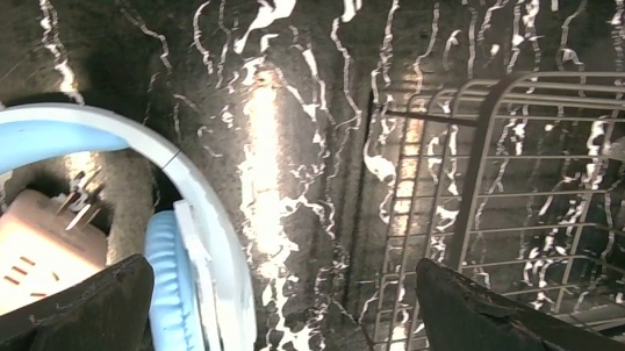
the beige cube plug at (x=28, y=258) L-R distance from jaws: 128 millimetres to the left
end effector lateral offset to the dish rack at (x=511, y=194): 176 millimetres to the right
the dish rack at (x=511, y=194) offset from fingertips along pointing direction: 160 millimetres
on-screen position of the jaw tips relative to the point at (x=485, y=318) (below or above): above
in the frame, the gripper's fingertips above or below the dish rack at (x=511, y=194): below
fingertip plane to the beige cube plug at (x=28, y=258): 41 millimetres
